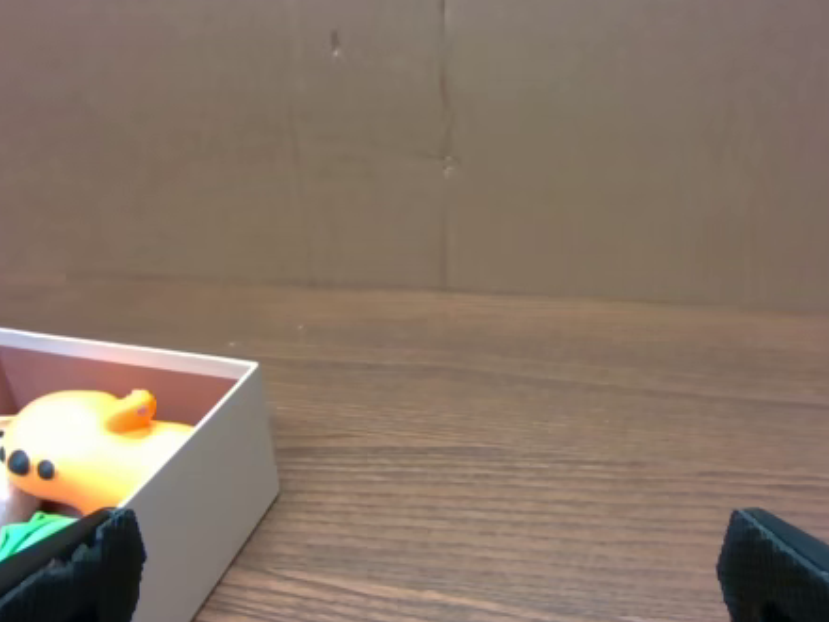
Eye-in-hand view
Prompt: How far away from the viewer does the box at pixel (204, 500) sit, in m?
Response: About 0.29 m from the camera.

Prompt: Need the left-right offset of the box at pixel (204, 500) wrt the fingertips. In m, please.
Response: Close to 0.10 m to the left.

